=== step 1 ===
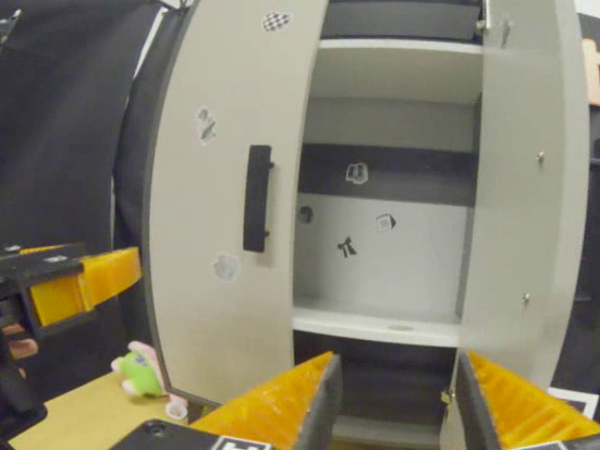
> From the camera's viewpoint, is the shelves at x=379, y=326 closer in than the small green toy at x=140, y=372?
Yes.
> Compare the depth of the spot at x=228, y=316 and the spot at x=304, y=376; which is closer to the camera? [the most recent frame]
The spot at x=304, y=376.
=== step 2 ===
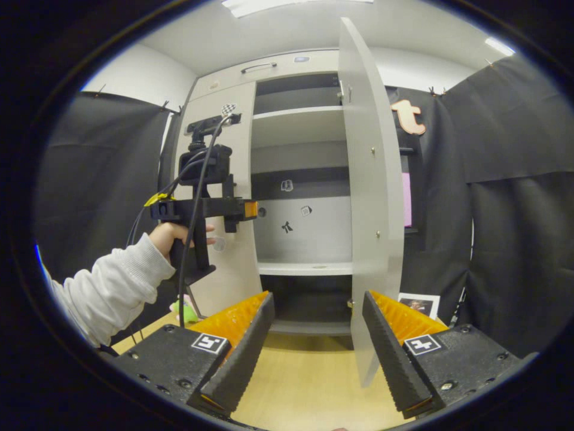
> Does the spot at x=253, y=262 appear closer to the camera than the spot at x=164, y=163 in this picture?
Yes.
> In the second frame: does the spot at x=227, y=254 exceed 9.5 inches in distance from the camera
Yes.
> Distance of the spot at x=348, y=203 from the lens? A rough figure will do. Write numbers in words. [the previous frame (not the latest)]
Twenty-eight inches.
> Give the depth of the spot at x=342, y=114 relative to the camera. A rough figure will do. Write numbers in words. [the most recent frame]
Sixteen inches.
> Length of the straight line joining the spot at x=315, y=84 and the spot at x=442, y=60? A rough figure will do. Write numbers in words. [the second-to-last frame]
Ten inches.
